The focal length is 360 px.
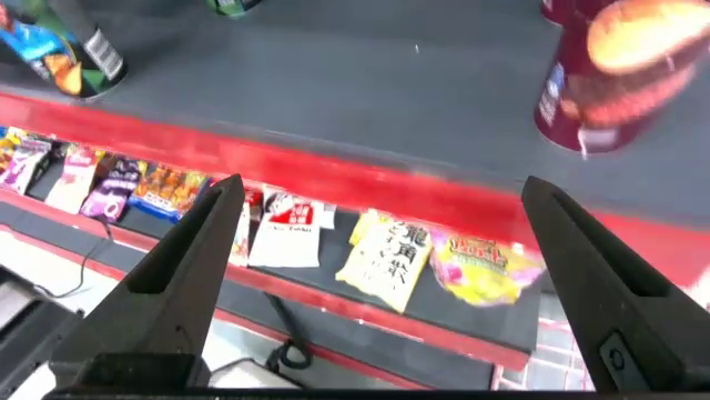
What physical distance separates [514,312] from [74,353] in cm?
61.8

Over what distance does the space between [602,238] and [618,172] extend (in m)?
0.166

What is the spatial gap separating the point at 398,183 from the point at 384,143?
31mm

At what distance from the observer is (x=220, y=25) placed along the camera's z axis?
15.37 inches

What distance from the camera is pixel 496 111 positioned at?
0.263 metres

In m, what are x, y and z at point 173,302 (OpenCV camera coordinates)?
(-0.038, 0.021, 0.077)

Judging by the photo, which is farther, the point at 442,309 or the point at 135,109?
the point at 442,309

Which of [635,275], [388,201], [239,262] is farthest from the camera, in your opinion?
[239,262]

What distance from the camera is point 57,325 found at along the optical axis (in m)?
0.403

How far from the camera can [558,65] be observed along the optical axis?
0.207 m

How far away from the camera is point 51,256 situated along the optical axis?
135.2 cm

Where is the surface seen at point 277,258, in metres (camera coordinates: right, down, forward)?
(-0.141, 0.108, 0.682)

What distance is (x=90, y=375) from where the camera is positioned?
0.061 metres

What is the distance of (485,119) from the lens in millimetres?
260

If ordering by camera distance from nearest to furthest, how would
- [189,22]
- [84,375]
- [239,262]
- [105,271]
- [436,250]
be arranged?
[84,375], [189,22], [436,250], [239,262], [105,271]

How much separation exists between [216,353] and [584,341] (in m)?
1.164

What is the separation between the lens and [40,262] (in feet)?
4.440

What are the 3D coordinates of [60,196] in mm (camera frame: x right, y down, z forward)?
(-678, -10, 845)

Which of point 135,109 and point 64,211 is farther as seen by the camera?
point 64,211

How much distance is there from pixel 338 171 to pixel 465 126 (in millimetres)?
96

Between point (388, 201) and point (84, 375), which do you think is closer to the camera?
point (84, 375)

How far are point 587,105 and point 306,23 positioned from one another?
26.9 cm

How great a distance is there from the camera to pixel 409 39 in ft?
1.071
